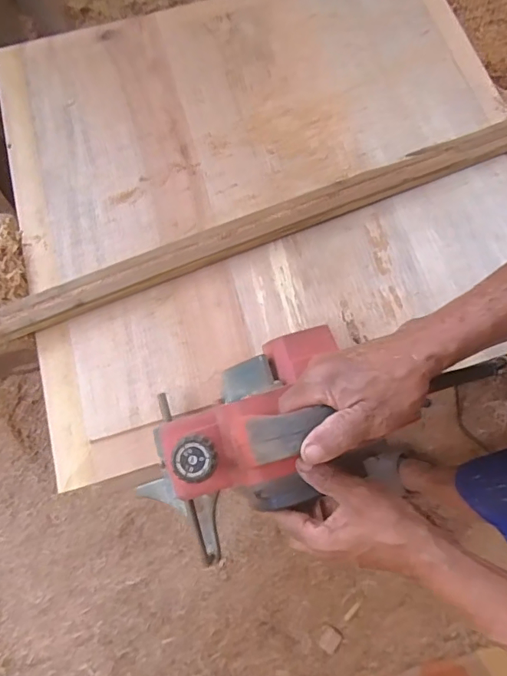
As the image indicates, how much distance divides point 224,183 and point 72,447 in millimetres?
357

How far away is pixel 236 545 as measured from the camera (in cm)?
117.5

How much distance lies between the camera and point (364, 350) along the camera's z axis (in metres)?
0.40

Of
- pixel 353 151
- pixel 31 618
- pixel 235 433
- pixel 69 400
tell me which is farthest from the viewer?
pixel 31 618

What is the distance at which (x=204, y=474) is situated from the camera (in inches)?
17.34

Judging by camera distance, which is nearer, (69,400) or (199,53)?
(69,400)

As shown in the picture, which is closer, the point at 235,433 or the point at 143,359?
the point at 235,433

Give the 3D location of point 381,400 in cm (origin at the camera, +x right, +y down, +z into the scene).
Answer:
(9.8, 4.6, 37.1)

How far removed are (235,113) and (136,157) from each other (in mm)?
143

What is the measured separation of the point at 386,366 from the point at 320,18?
0.55 meters

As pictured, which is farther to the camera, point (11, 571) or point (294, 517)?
point (11, 571)

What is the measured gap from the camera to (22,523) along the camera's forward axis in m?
1.25

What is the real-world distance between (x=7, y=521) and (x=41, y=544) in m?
0.10

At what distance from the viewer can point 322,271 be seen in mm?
569

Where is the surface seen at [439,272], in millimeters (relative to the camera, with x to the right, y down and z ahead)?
(220, -79, 563)

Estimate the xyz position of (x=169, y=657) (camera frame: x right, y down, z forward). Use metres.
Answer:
(-0.187, 0.711, 1.153)

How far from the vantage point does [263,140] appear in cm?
61.5

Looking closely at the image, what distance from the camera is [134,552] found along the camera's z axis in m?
1.21

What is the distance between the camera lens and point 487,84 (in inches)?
24.84

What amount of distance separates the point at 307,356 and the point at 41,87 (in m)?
0.52

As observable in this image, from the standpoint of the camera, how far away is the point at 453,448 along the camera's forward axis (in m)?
1.18

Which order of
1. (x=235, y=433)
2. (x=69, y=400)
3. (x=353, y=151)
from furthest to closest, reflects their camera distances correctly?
(x=353, y=151), (x=69, y=400), (x=235, y=433)

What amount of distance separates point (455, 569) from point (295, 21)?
690 mm
